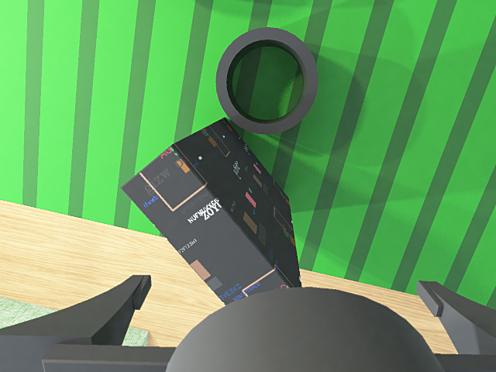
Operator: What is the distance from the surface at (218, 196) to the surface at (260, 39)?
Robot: roughly 0.18 m
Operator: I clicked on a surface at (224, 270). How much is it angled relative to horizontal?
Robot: roughly 0 degrees
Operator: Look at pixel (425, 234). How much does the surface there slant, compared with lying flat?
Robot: roughly 0 degrees
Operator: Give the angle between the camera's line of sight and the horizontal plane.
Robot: roughly 74 degrees
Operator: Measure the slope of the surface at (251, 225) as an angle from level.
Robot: roughly 90 degrees
